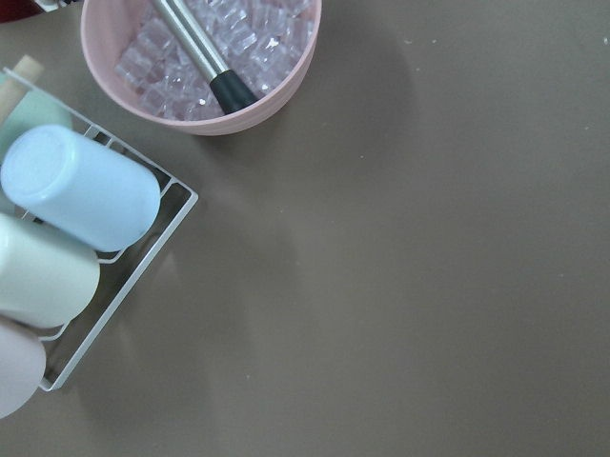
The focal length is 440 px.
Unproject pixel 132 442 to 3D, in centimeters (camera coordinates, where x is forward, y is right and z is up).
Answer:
(39.1, -15.2, -18.7)

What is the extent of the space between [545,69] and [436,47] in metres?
0.100

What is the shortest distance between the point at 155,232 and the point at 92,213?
0.134 m

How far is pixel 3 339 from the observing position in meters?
0.287

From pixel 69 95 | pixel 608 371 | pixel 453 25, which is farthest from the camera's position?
pixel 69 95

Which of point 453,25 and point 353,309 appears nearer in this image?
point 353,309

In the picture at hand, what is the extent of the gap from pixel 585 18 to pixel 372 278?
31.1 cm

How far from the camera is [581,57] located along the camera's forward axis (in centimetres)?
40.0

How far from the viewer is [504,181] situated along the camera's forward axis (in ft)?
1.281

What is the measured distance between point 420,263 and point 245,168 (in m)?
0.183

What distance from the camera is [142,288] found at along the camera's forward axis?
41.2 cm

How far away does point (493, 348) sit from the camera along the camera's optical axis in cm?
37.0

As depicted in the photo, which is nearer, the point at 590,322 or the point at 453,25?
the point at 590,322

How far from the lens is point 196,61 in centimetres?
34.7

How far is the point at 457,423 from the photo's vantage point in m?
0.365

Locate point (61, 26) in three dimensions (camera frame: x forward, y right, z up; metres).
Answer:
(0.467, -0.258, 0.217)

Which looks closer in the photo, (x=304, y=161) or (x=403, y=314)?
(x=403, y=314)

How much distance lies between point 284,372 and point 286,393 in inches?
0.69

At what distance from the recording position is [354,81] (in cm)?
42.1

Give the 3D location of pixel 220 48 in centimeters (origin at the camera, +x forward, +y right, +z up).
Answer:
(39.1, -7.5, 16.2)

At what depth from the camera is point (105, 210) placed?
287mm

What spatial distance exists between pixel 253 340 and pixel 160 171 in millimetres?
181

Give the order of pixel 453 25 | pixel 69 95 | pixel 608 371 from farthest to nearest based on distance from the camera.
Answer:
pixel 69 95
pixel 453 25
pixel 608 371
